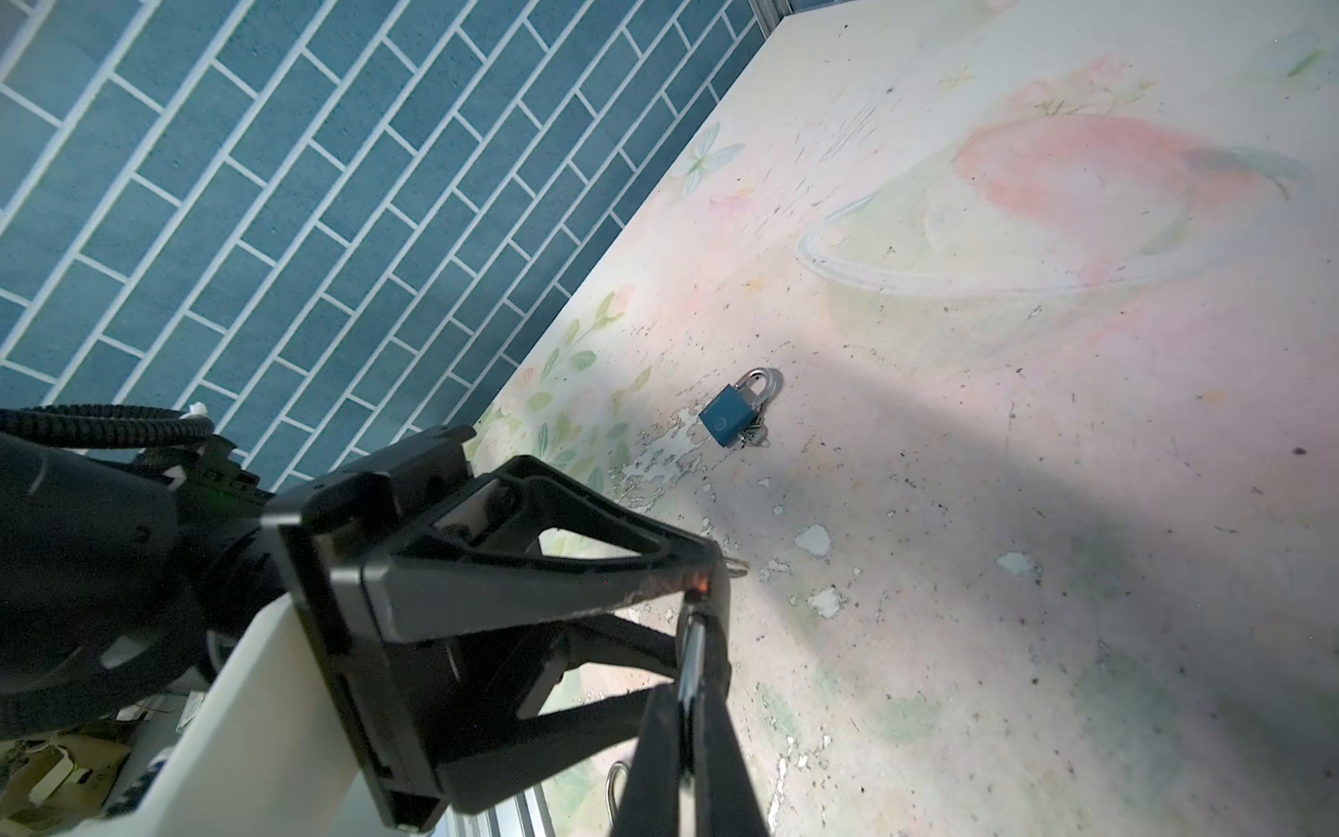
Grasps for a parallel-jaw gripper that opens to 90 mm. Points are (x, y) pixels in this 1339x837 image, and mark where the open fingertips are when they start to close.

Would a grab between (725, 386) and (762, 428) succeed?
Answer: Yes

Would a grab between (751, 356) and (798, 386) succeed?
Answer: No

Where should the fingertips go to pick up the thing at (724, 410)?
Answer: [[729, 372], [771, 431]]

